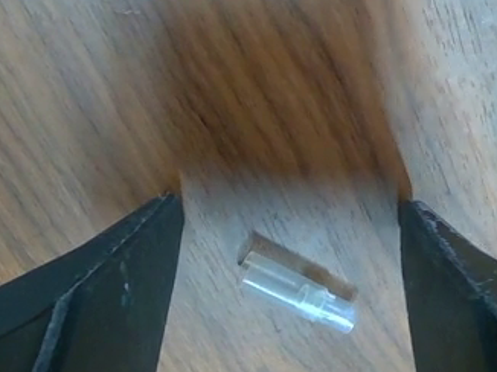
[request] Fingertips: closer than 2 inches to the small translucent pen cap at x=269, y=278?
[reply] Yes.
